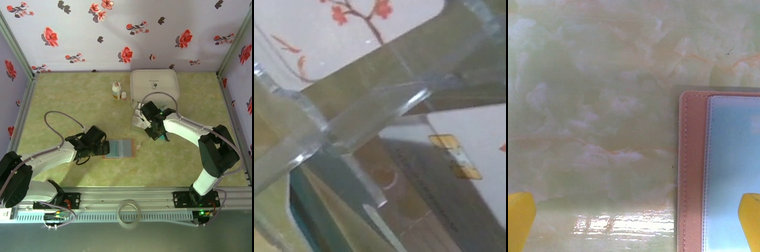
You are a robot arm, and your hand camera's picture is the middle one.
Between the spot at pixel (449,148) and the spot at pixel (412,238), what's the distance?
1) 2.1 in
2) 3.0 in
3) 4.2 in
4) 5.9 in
1
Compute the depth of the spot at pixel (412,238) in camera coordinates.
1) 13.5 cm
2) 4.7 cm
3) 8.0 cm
1
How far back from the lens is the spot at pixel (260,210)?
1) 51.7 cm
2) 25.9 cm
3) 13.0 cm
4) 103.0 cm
3
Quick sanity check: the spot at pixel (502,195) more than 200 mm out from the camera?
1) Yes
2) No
2
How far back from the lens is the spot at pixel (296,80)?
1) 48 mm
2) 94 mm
2
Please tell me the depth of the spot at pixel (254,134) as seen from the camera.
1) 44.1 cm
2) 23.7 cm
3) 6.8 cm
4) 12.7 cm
4
